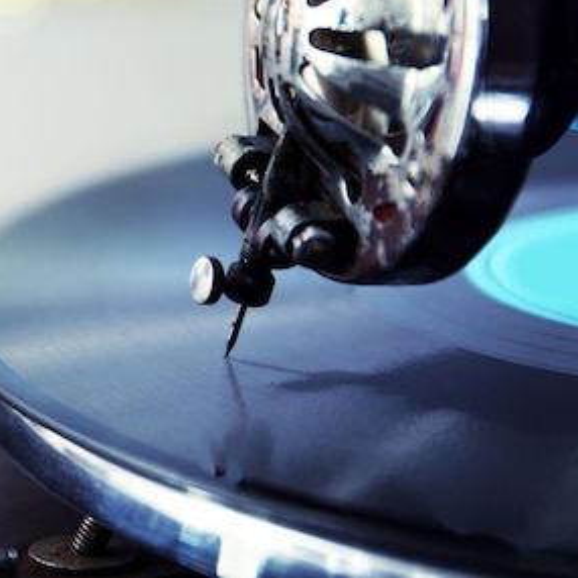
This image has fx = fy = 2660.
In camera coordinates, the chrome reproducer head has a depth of 31.5 cm.
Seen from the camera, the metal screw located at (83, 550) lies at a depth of 34.5 cm.
